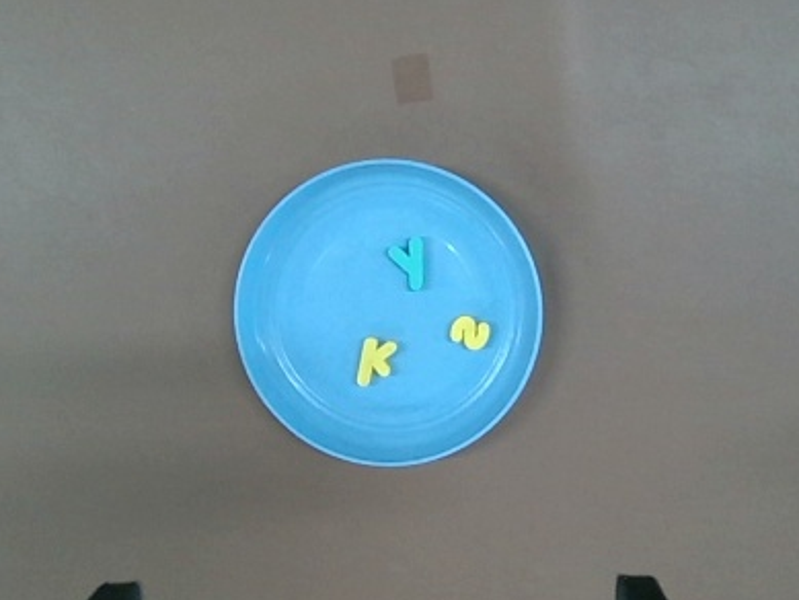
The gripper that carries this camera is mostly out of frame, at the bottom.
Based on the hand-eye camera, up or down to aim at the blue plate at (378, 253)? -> Shift up, then it points at the blue plate.
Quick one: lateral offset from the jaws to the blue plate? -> That's 0.03 metres left.
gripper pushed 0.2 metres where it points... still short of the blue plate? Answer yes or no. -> Yes.
